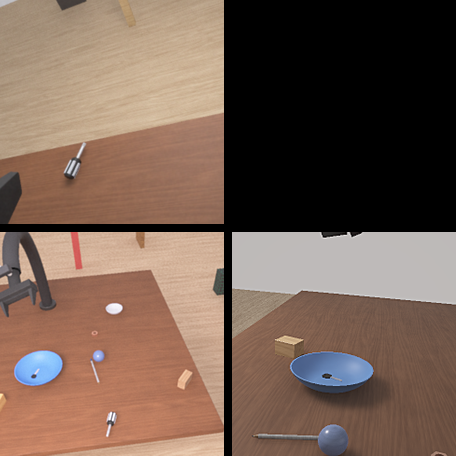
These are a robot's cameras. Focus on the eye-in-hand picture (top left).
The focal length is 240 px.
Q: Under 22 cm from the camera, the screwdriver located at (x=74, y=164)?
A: No
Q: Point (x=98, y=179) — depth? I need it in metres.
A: Depth: 0.531 m.
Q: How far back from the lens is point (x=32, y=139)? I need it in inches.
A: About 69.5 in.
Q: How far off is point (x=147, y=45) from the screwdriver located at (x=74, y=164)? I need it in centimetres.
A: I'd say 160.8 cm.
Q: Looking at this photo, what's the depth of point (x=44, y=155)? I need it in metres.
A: Point (x=44, y=155) sits about 0.643 m away.
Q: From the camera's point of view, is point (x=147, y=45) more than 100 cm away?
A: Yes
